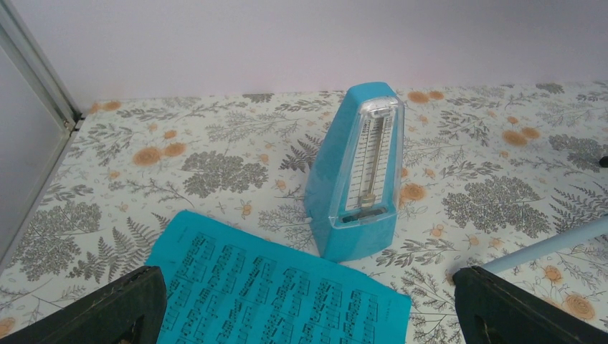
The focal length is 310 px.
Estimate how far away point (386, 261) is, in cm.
37.5
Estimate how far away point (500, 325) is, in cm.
7.4
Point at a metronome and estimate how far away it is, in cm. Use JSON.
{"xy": [353, 185], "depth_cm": 31.2}
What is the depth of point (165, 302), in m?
0.098
